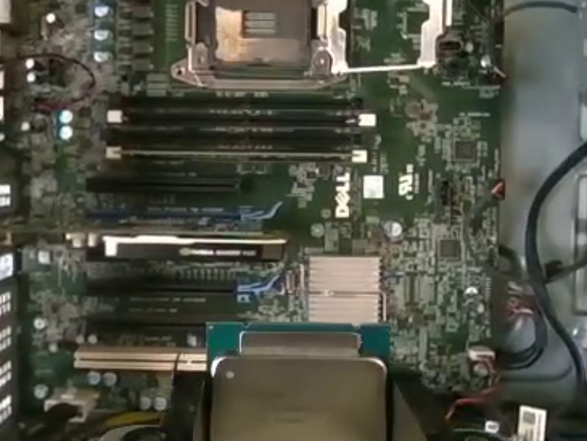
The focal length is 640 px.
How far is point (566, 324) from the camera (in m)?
0.392
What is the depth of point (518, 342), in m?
0.380
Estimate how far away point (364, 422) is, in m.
0.156
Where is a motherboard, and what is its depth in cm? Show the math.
Pixel: (253, 137)
Opposite edges: (11, 142), (499, 131)
Span in the image = √((499 − 11)² + (142 − 131)²) = 488 px
Physical span ≈ 28.9 cm
Depth = focal length × physical span ÷ span in the image = 640 × 28.9 ÷ 488 = 37.9 cm
